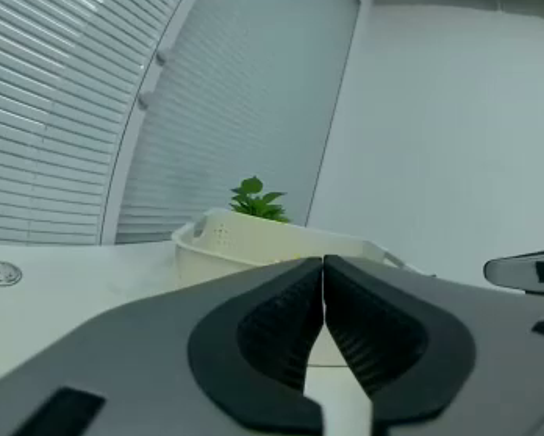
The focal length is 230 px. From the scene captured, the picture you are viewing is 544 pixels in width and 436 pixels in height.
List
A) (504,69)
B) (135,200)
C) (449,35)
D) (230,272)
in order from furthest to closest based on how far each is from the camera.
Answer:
(449,35)
(504,69)
(135,200)
(230,272)

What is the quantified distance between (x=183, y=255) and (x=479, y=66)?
1.88 meters

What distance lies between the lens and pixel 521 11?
0.67 m

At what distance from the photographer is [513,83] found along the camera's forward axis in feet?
2.77

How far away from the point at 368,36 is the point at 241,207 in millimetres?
1647

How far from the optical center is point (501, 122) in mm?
931

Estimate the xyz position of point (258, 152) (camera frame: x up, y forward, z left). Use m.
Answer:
(0.239, 0.860, 0.054)

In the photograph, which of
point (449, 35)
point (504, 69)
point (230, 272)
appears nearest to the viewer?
point (230, 272)

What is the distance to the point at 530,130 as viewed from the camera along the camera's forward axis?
835 mm

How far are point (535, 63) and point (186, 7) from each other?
2.07m

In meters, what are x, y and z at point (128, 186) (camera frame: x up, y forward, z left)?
(0.056, 0.526, 0.330)

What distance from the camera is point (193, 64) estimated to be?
1.707 feet

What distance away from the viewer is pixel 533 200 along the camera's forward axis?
879 mm

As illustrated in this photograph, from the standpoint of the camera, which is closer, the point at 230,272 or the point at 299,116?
the point at 230,272

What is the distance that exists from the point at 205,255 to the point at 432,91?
1612 millimetres

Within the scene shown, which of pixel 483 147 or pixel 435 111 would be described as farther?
pixel 435 111

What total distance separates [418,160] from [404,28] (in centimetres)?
105.1

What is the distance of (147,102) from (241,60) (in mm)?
344

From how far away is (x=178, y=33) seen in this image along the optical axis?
45.1 cm

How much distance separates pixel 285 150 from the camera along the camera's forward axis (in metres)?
1.00

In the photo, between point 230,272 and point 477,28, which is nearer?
point 230,272

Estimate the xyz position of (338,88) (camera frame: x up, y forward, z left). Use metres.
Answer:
(0.783, 1.241, -0.388)

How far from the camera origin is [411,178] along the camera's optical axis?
4.057ft
